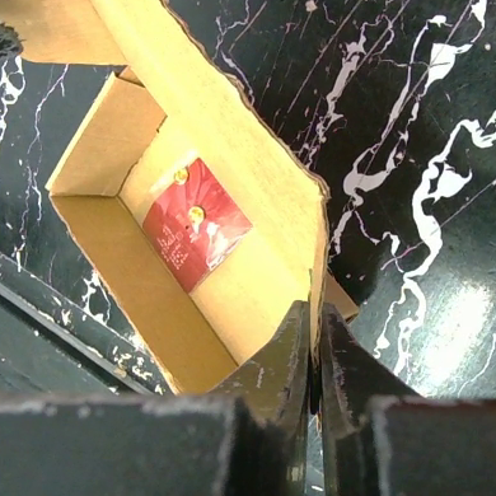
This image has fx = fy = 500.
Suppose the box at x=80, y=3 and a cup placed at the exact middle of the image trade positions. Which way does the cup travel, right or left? Left
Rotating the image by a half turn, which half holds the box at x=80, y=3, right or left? Right
